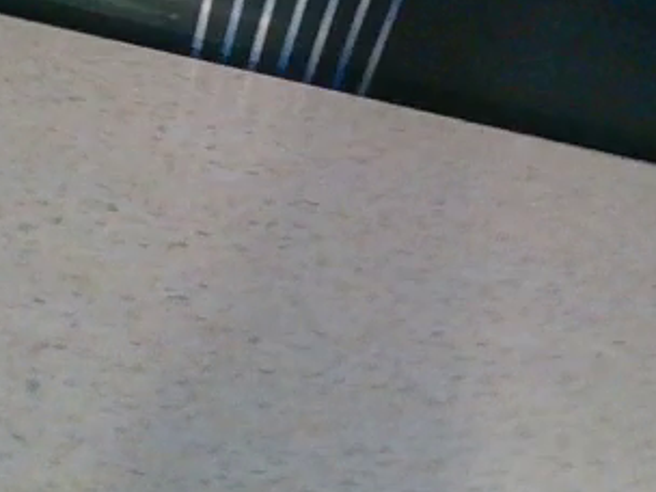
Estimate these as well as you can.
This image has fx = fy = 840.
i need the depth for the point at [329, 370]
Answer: I'd estimate 37.6cm.
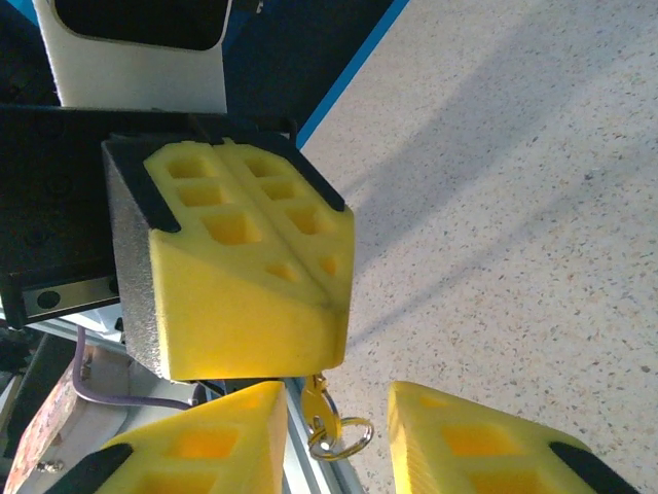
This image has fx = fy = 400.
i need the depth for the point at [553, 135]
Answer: I'd estimate 32.1cm.
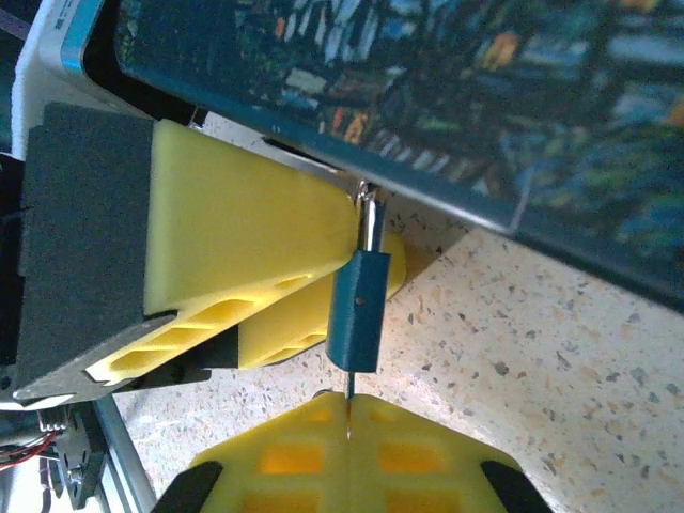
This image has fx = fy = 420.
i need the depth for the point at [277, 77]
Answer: I'd estimate 6.2cm.
